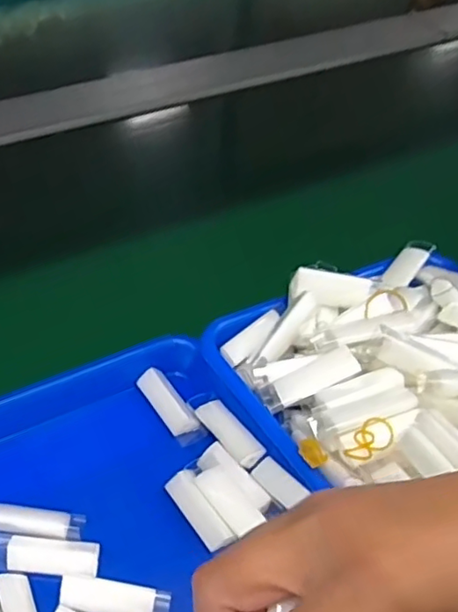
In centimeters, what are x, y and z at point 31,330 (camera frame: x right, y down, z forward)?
(-45.7, 6.4, 130.6)

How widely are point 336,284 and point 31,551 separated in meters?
0.282

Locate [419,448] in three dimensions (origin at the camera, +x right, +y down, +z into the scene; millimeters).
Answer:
(107, 86, 345)

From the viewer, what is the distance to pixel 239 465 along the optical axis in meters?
0.377

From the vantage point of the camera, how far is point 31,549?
31.2 centimetres

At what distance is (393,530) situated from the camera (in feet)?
0.566

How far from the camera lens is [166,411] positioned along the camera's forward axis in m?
0.412

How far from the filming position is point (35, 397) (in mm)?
410

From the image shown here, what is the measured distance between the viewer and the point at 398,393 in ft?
1.273

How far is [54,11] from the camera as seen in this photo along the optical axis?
3.840ft

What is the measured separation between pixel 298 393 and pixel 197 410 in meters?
0.071

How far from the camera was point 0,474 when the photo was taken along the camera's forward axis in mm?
376

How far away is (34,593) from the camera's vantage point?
302 mm

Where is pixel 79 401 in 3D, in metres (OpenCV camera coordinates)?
(-0.113, 0.074, 0.423)
